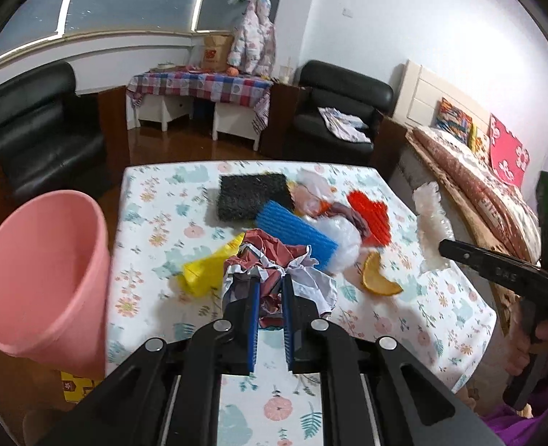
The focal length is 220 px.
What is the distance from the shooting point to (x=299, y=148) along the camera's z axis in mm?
1424

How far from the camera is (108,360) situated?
0.12m

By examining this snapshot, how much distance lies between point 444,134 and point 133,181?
177.6 centimetres

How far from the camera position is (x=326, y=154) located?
136.7cm

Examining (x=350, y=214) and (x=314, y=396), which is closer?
(x=314, y=396)

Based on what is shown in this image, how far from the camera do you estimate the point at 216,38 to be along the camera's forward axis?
1316 mm

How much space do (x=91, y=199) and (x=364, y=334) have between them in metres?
0.34

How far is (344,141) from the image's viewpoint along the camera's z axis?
1268 mm

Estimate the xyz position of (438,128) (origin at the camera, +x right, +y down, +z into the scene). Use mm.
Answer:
(1403, -807, 1384)

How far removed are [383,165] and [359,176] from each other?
103.6 cm

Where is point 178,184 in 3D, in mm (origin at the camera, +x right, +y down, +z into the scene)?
(-145, -58, 311)

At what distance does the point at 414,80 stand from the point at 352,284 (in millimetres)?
1998

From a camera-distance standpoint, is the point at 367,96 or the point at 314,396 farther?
the point at 367,96

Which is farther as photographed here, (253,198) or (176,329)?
(253,198)

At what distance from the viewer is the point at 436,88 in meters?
1.27

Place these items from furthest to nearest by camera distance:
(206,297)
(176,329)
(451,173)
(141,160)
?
(141,160) > (451,173) > (206,297) > (176,329)

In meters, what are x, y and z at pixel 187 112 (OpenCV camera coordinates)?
(-0.849, -1.089, 1.877)

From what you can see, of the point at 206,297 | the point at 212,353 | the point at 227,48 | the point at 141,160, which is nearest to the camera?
the point at 212,353

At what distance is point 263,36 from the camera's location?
1.35m

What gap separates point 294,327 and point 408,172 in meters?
1.32

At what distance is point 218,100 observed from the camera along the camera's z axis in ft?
4.60

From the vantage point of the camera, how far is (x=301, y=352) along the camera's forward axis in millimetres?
66

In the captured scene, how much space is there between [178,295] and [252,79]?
1.58 m
